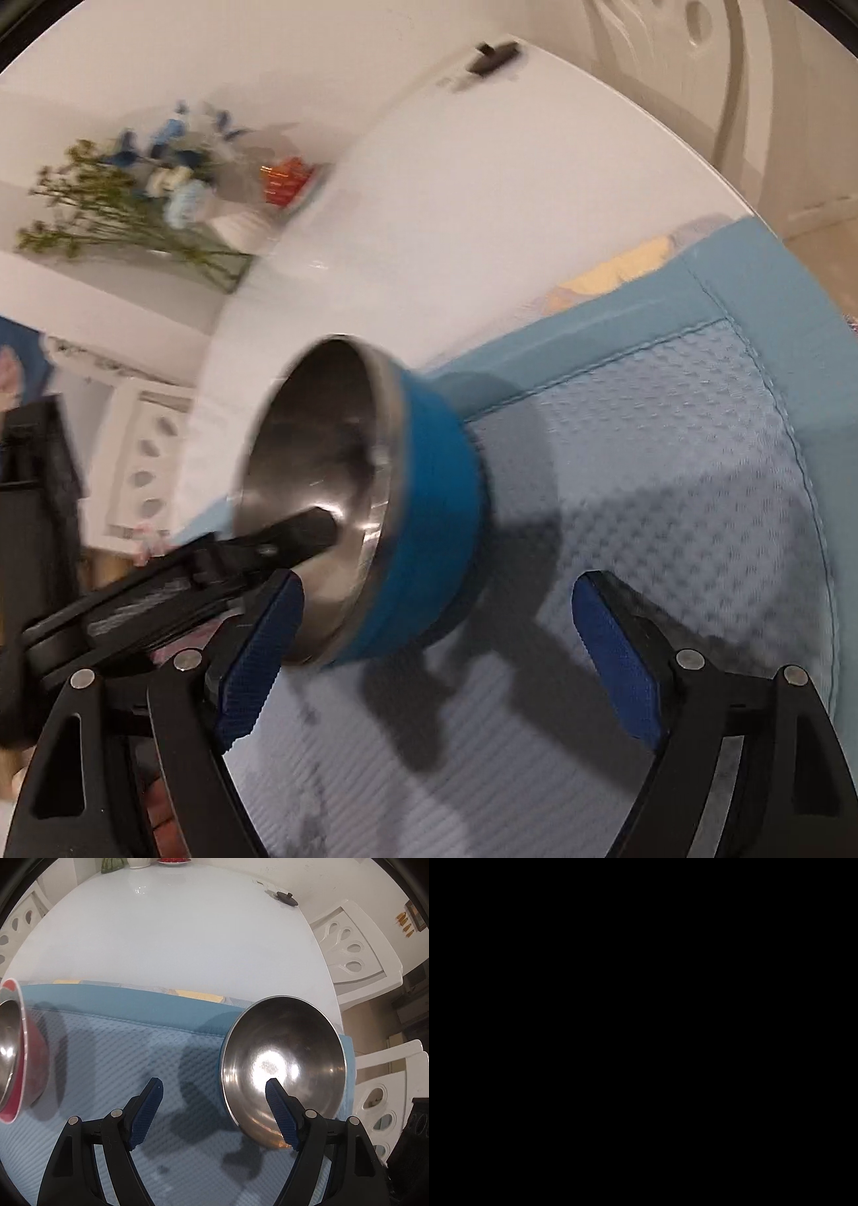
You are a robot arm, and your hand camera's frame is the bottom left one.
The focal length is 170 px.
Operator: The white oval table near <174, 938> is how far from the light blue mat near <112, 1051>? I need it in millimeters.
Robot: 161 mm
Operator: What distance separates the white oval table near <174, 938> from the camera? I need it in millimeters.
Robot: 186 mm
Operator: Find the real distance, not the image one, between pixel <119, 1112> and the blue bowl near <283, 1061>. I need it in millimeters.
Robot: 139 mm
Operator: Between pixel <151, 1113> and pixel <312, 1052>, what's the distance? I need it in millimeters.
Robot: 146 mm
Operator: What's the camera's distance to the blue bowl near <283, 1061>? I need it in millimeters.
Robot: 144 mm
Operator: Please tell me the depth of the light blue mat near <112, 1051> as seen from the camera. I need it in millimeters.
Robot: 127 mm
